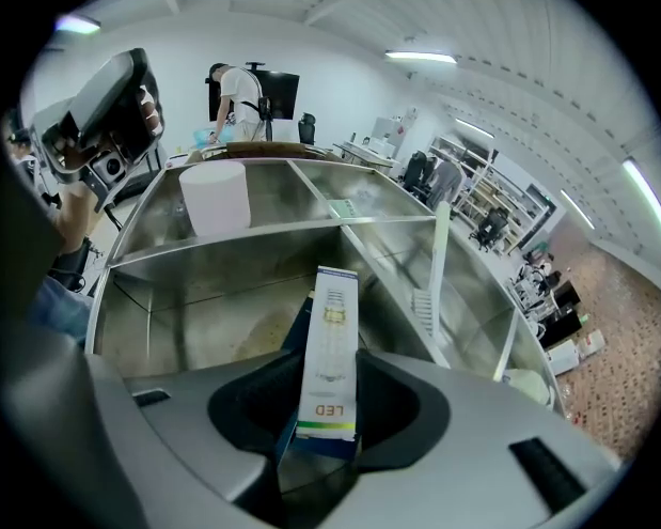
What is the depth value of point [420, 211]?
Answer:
Around 0.28 metres
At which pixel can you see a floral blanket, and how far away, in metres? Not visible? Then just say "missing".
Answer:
missing
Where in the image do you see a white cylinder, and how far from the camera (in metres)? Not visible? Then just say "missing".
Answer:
[216, 198], 0.15 metres
